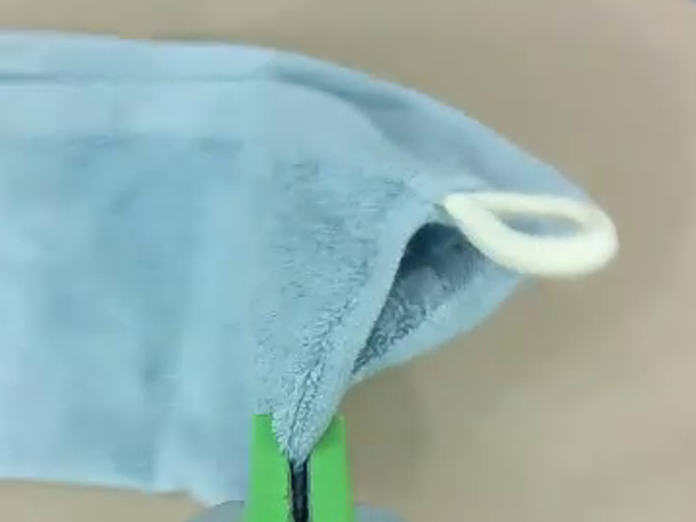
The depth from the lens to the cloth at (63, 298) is 27 centimeters.
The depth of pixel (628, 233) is 31 centimeters.
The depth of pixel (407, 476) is 31 centimeters.
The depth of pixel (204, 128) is 26 centimeters.
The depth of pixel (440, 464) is 31 centimeters.
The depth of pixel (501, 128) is 29 centimeters.
